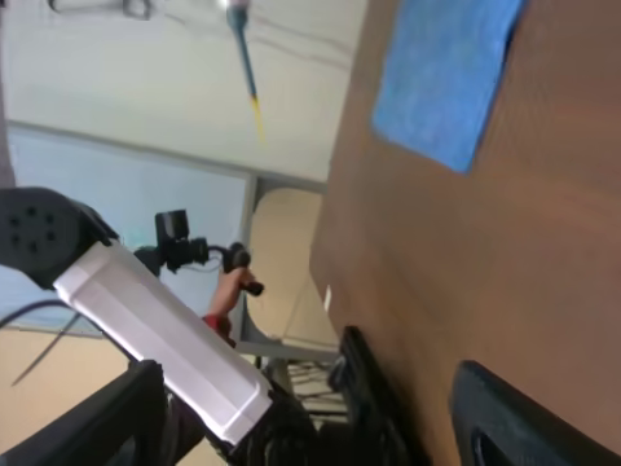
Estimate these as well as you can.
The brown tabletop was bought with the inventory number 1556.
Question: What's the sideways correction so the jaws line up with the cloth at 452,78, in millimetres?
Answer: 145mm to the right

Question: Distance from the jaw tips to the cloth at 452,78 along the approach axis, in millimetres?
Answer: 402mm

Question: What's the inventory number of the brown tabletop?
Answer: 1556

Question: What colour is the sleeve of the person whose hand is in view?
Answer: The sleeve is red.

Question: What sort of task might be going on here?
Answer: Possibly handling or folding a cloth

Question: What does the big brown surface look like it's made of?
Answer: It looks like it's made of wood.

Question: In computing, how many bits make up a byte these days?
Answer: Eight bits

